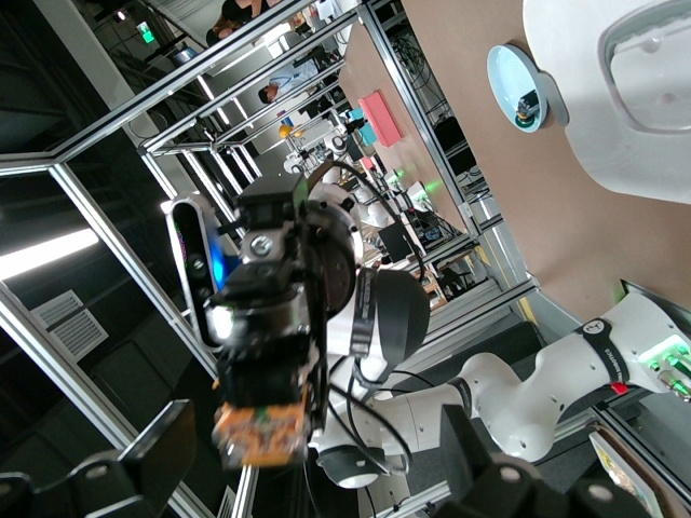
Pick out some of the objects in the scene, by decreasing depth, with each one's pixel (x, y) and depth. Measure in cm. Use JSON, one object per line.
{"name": "red box", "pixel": [376, 110], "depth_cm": 248.1}
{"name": "light blue bowl", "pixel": [512, 73], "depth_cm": 81.1}

